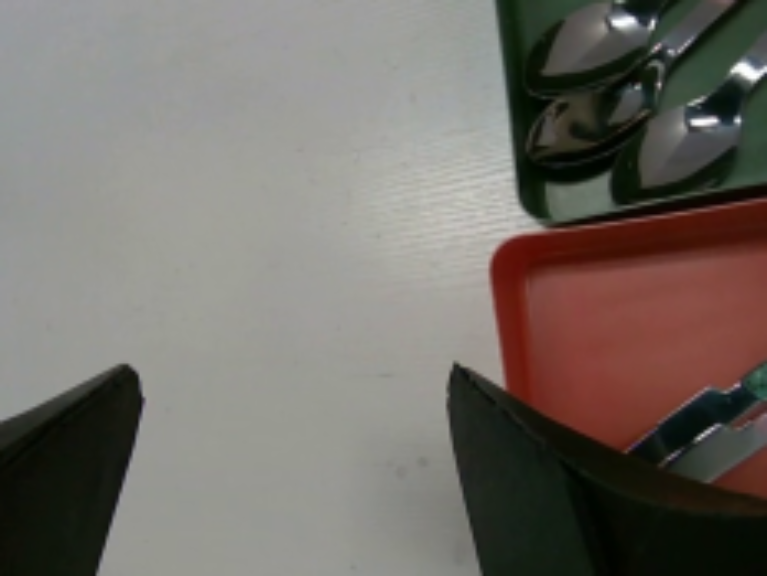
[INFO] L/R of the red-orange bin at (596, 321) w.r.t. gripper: Right.
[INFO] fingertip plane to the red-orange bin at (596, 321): 9.3 centimetres.
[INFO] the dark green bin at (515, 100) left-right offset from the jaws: 10.0 centimetres right.
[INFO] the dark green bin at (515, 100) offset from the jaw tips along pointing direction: 17.0 centimetres.
